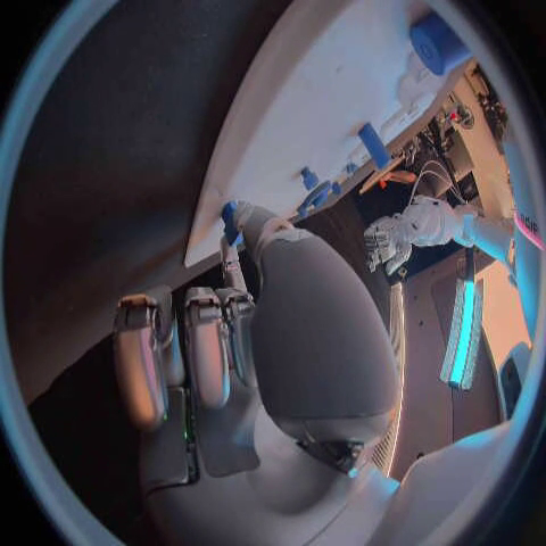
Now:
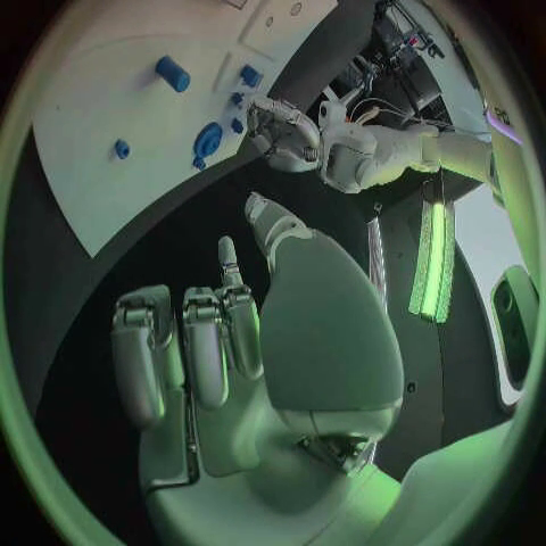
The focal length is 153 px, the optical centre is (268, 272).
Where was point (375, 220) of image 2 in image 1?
[400, 285]
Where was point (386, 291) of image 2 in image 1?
[405, 359]
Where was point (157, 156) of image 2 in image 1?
[292, 194]
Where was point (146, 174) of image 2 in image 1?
[276, 206]
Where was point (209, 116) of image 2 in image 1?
[331, 175]
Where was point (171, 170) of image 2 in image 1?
[286, 209]
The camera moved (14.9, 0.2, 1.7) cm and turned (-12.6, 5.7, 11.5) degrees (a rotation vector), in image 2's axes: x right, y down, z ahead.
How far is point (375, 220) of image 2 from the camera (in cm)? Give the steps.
Match in image 1: (400, 285)
Lens distortion: too large to triangulate
Depth ≈ 221.9 cm
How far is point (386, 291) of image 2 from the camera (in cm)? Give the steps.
Match in image 1: (405, 359)
Lens distortion: too large to triangulate
Depth ≈ 151.6 cm
